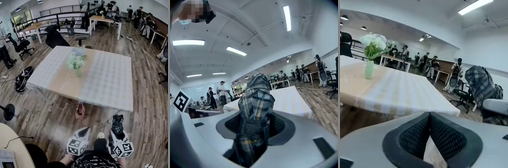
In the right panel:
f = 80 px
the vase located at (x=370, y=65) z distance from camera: 2.5 feet
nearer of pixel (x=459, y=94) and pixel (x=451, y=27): pixel (x=459, y=94)
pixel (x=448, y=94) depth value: 16.7 feet
